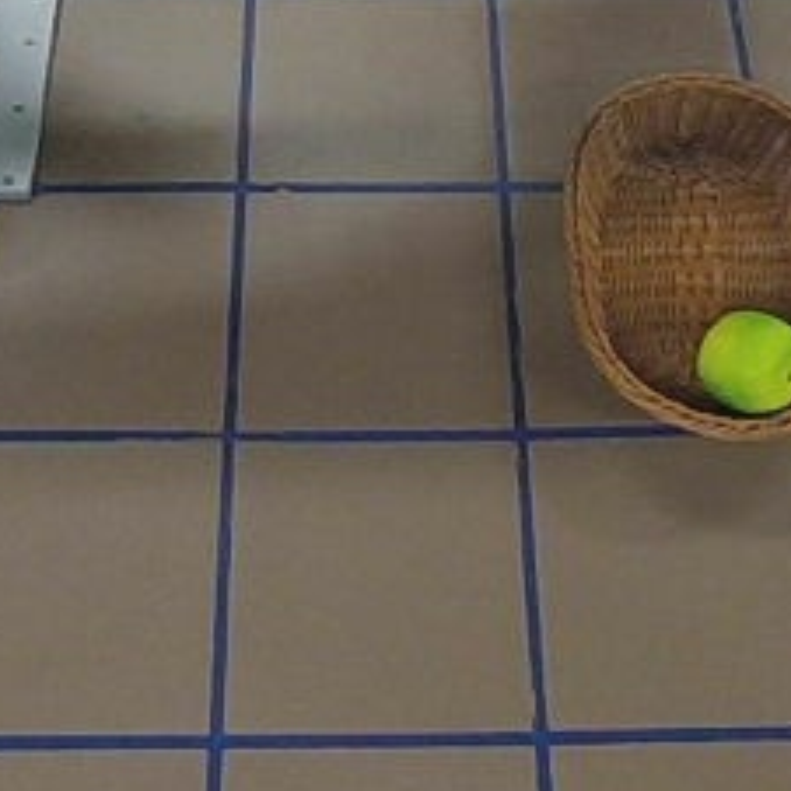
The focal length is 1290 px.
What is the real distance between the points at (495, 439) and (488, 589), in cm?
12.3
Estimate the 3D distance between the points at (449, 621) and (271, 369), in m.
0.254
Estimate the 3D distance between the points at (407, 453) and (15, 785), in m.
0.382
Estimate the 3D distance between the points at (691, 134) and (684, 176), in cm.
4.6
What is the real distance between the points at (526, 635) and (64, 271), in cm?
50.3
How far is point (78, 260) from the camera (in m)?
1.147
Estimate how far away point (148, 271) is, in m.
1.143
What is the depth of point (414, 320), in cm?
111.4
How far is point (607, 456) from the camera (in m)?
1.053
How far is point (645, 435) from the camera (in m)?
1.060
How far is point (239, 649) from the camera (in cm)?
97.8
